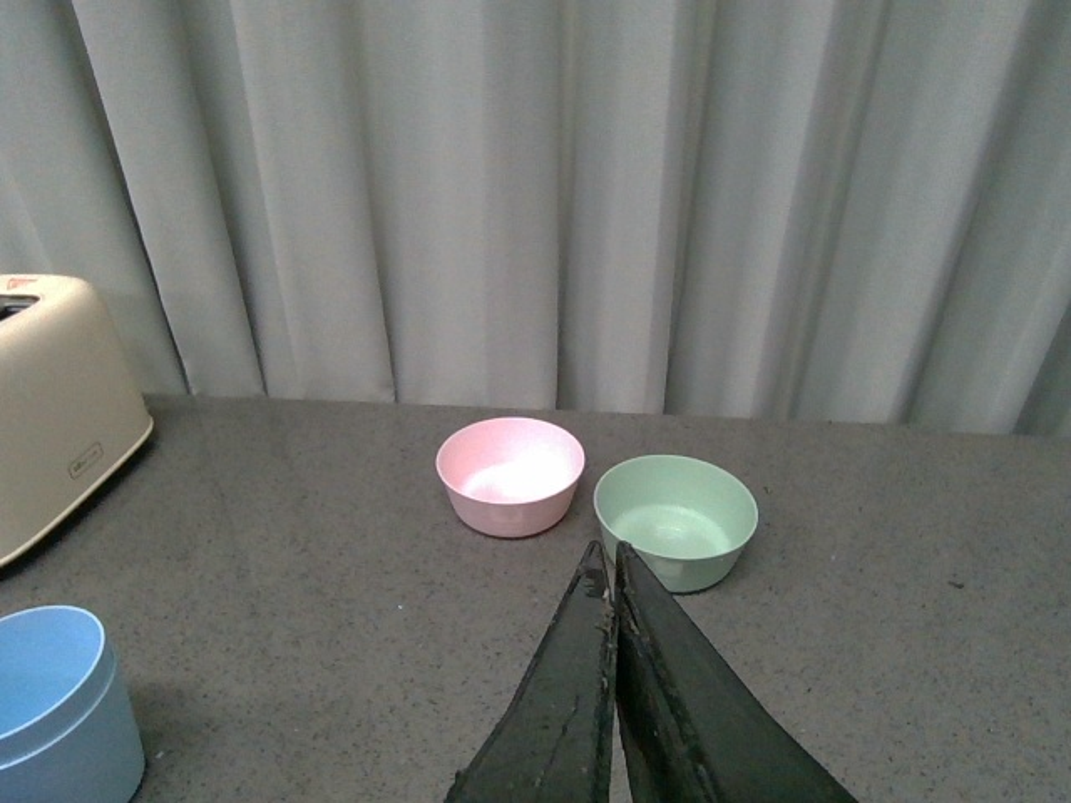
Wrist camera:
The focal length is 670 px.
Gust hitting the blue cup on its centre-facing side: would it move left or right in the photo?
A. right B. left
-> B
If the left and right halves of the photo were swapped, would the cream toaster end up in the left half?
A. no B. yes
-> A
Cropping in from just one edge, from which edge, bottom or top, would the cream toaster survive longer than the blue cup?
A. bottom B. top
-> A
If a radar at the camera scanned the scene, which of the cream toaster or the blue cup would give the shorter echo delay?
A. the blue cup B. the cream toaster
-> A
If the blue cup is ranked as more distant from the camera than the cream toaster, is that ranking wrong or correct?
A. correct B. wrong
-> B
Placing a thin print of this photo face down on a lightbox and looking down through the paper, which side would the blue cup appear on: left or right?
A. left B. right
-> B
